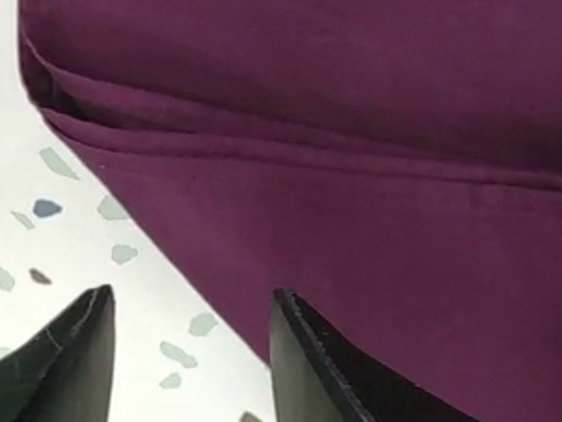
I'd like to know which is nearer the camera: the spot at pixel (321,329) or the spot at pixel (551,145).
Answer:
spot at pixel (321,329)
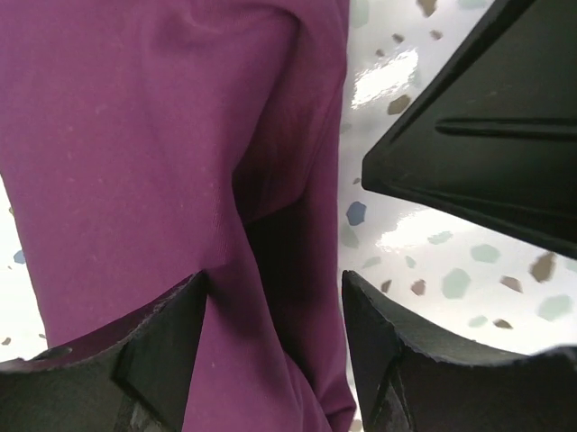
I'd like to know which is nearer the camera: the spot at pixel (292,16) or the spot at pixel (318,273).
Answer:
spot at pixel (292,16)
